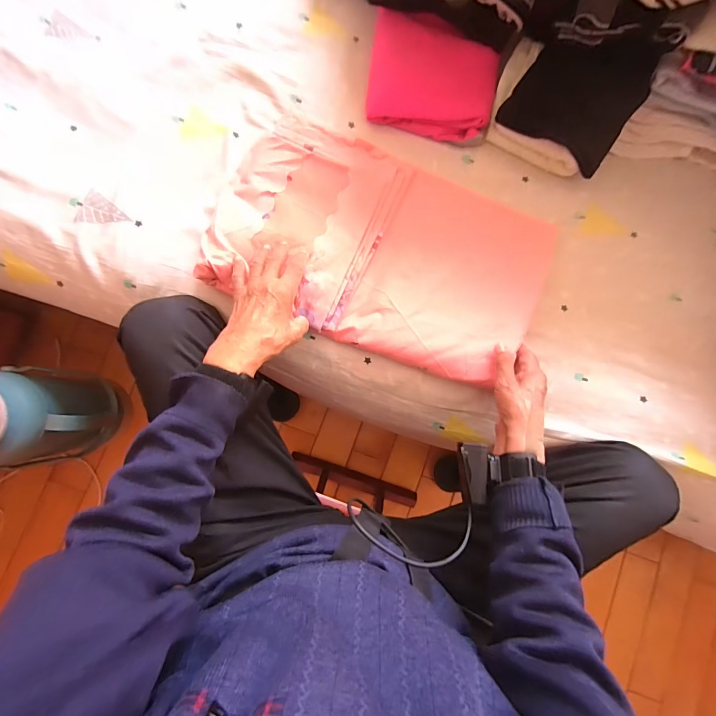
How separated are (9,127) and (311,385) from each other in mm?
572

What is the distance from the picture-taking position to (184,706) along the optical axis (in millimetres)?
208

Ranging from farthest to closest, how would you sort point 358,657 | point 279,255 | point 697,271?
1. point 697,271
2. point 279,255
3. point 358,657

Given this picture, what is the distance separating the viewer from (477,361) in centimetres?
53.2

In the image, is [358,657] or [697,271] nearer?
[358,657]

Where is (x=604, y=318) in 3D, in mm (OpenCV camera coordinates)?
(381, -61, 593)

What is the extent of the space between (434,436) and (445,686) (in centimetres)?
36.8

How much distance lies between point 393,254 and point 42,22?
0.63m

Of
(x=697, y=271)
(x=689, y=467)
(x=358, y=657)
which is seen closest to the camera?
(x=358, y=657)

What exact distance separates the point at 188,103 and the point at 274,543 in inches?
25.24

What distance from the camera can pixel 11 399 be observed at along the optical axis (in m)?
0.60

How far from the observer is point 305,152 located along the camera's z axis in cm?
56.3

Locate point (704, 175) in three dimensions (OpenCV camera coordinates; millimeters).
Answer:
(576, -304, 637)

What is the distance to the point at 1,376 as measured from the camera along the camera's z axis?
0.62 metres

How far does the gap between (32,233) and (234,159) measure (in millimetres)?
301

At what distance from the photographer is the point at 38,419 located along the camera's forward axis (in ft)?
2.08

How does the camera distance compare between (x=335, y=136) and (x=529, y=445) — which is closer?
(x=529, y=445)

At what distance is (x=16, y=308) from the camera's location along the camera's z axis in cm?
82.1

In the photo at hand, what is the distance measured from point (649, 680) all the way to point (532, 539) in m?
0.99

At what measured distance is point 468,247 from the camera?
1.868ft

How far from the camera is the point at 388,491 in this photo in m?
0.88

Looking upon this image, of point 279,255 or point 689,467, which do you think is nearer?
point 279,255

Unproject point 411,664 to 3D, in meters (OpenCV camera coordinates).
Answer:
(0.037, 0.213, 0.266)
